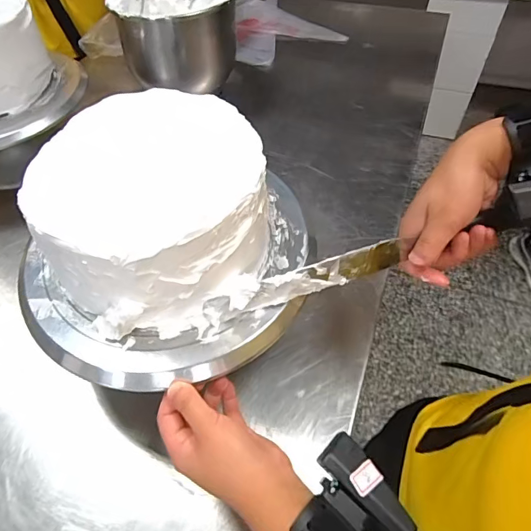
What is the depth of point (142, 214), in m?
0.33
